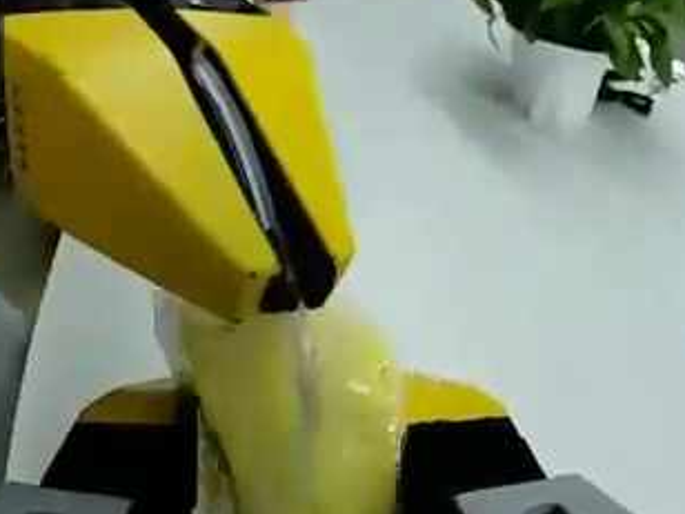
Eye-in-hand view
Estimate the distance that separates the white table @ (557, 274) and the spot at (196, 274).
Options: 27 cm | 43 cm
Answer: 43 cm
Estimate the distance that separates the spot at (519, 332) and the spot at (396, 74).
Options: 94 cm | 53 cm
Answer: 53 cm
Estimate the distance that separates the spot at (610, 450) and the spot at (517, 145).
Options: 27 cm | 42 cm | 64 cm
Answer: 42 cm
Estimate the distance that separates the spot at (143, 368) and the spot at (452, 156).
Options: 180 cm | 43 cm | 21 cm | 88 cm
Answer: 43 cm
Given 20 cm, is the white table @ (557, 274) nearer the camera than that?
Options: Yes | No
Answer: No
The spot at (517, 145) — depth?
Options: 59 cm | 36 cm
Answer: 59 cm
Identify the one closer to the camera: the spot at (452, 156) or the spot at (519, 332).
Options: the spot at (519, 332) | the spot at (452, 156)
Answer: the spot at (519, 332)
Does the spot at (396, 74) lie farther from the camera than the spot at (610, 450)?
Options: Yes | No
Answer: Yes
